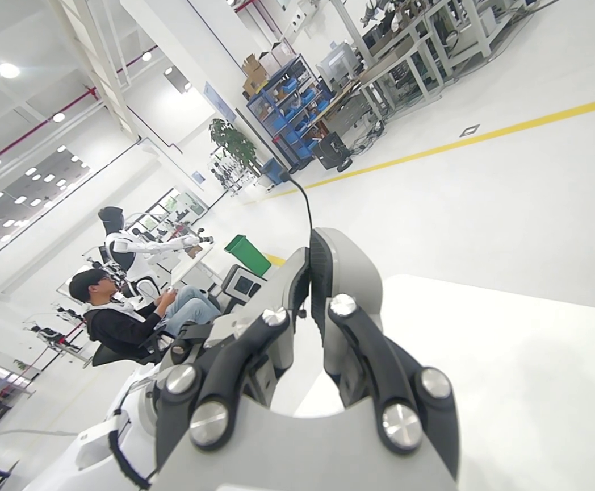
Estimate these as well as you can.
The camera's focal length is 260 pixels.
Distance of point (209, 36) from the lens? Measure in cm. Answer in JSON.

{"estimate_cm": 470.8}

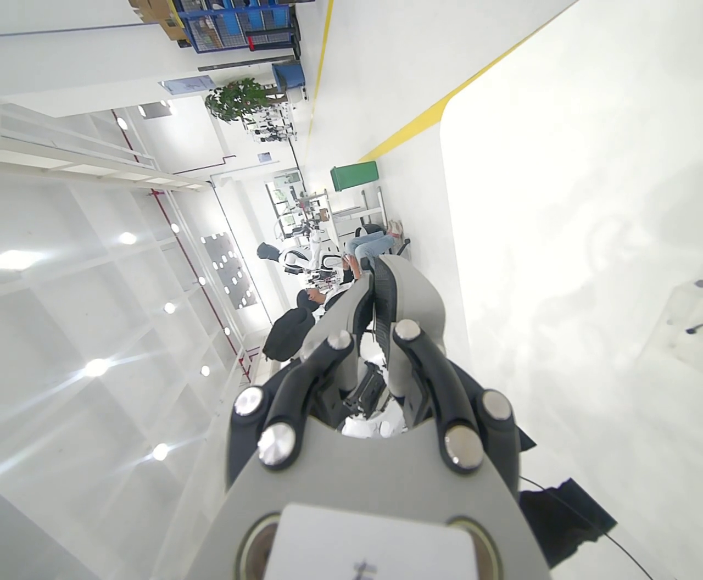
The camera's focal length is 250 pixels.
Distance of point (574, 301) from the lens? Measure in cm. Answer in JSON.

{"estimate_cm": 28.1}

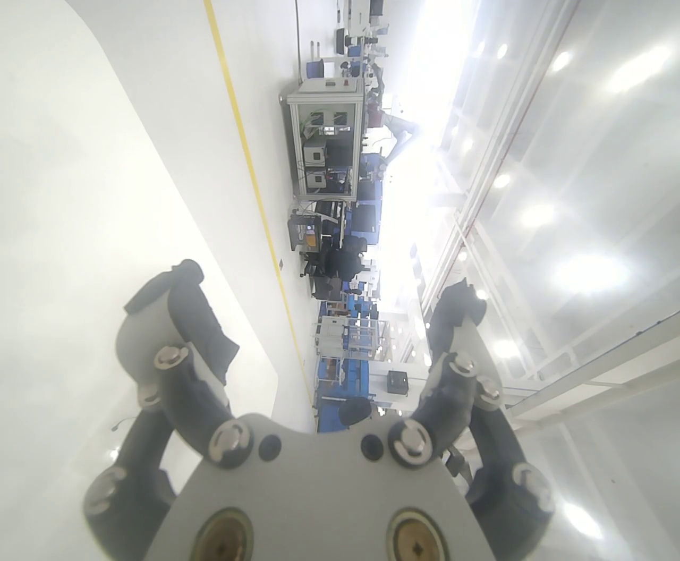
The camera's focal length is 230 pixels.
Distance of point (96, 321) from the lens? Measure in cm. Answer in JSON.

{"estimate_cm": 27.5}

